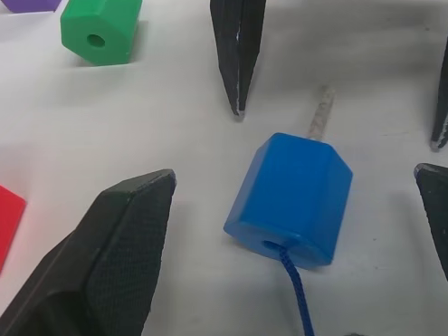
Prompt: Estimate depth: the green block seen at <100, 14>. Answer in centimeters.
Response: 15.0

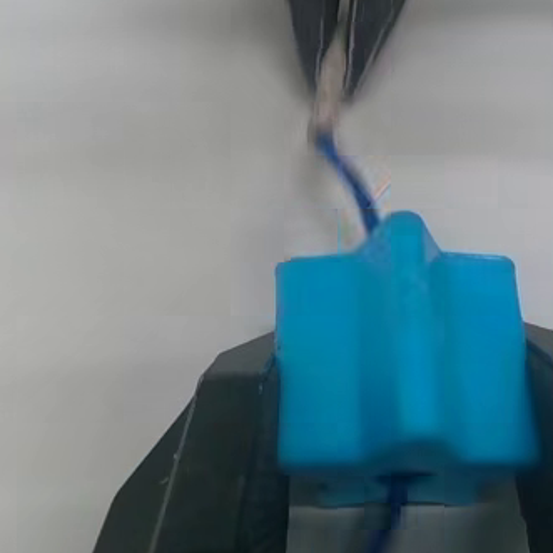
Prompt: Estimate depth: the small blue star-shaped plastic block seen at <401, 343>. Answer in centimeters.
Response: 7.6

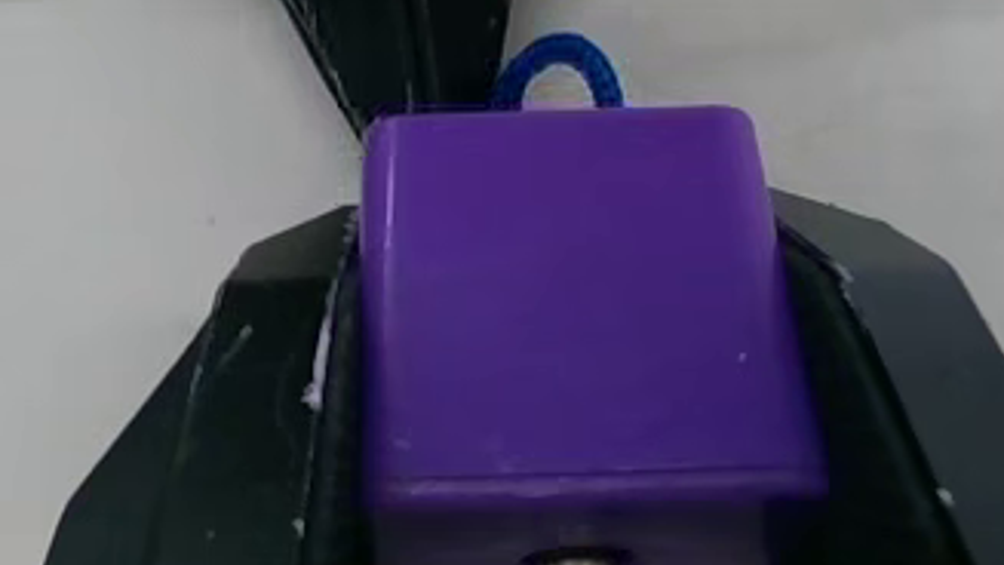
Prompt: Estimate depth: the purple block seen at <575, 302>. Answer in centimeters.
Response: 7.8

